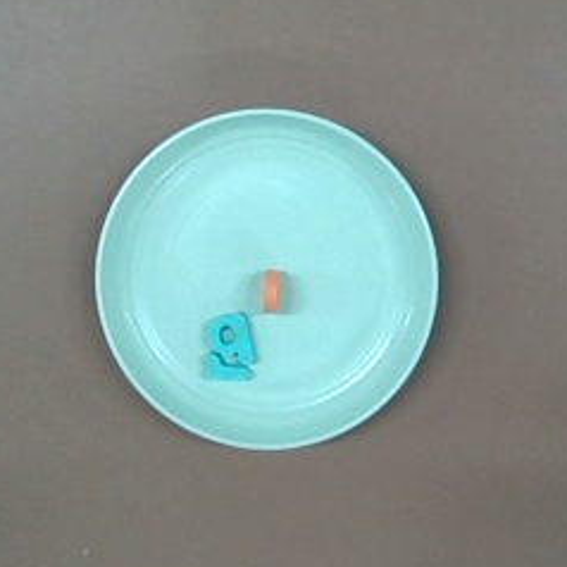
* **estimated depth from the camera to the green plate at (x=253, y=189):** 54.6 cm
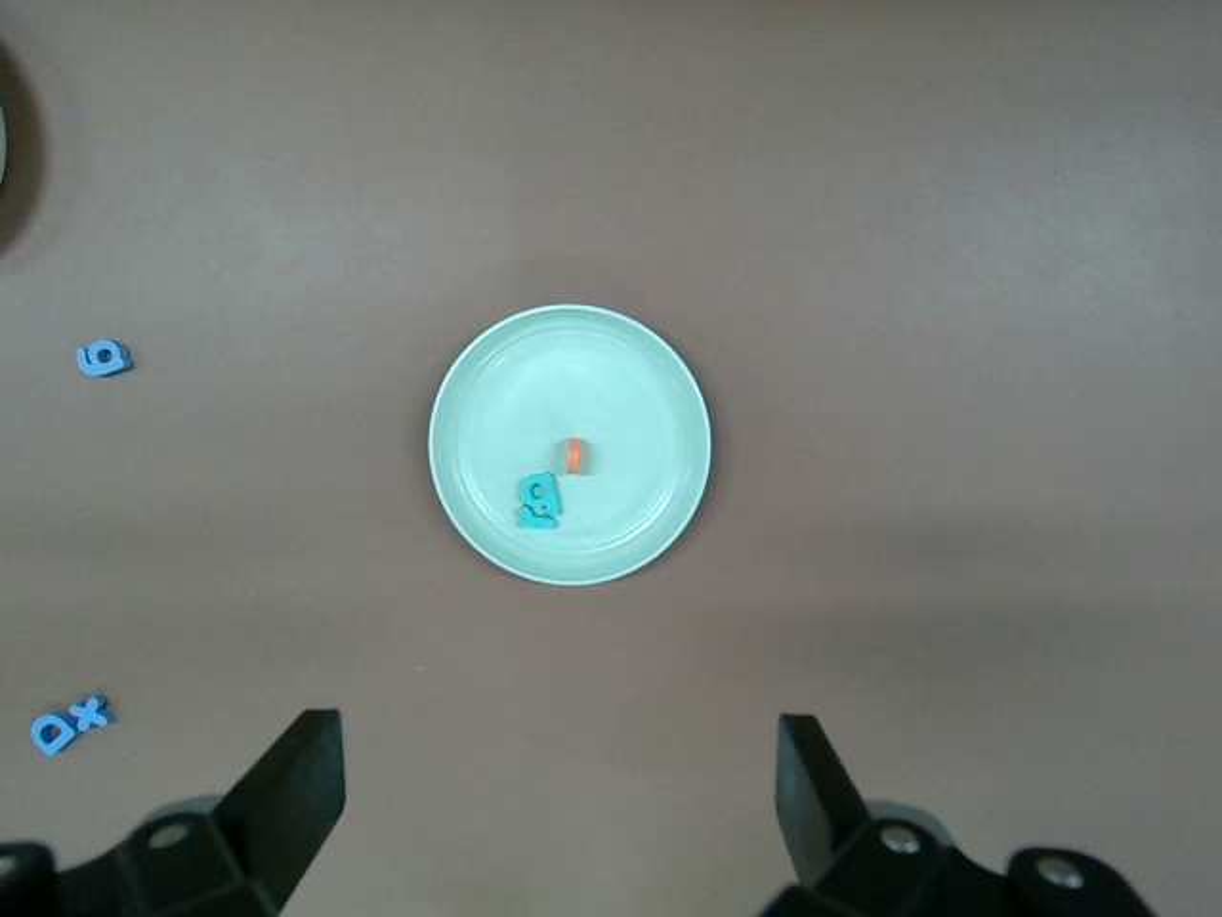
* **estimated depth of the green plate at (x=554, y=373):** 53.1 cm
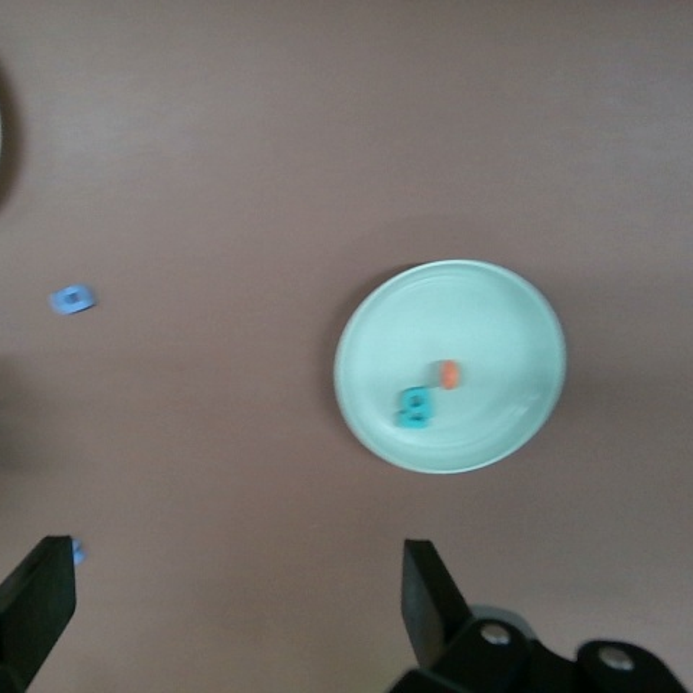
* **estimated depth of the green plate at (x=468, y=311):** 49.7 cm
